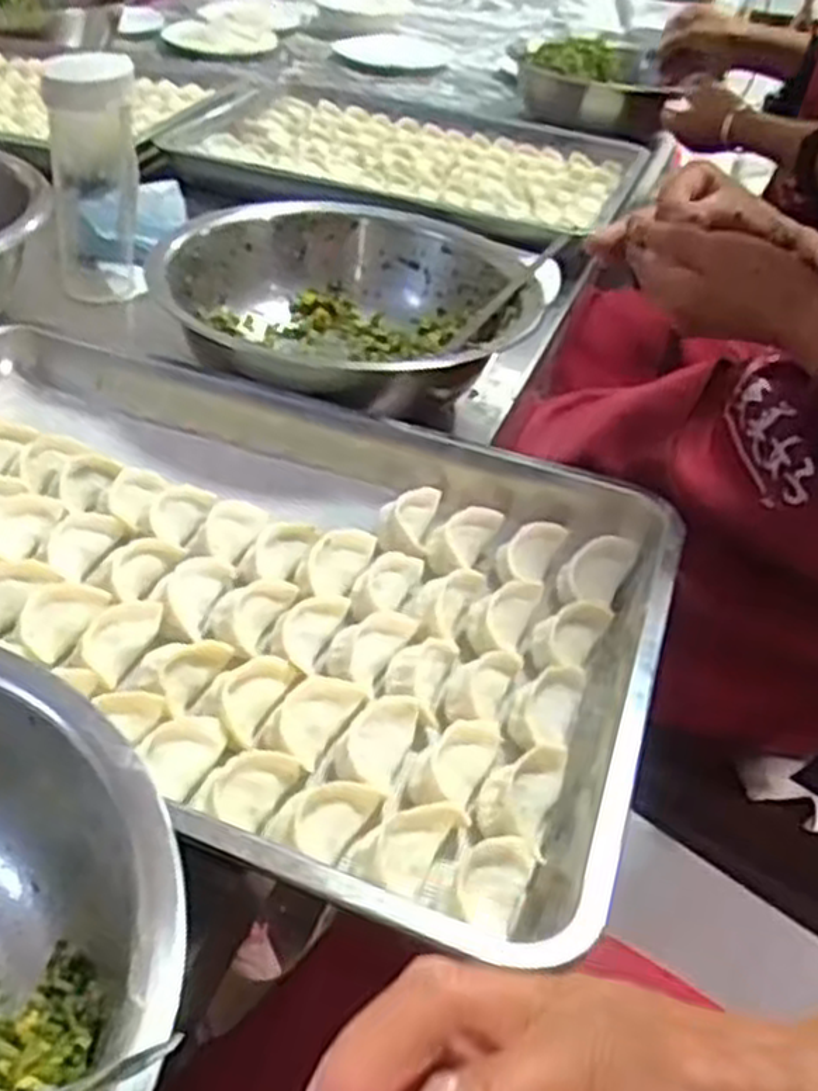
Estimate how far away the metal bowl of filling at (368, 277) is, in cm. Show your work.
Opposite edges: (153, 249), (525, 337)
Physical size ~ 29.3 cm
Size in pixels = sqrt((525 - 153)**2 + (337 - 249)**2) = 382 px
Focal length ~ 1010 px
Distance from the camera = focal length * physical size / size in pixels = 1010 * 29.3 / 382 = 77.5 cm
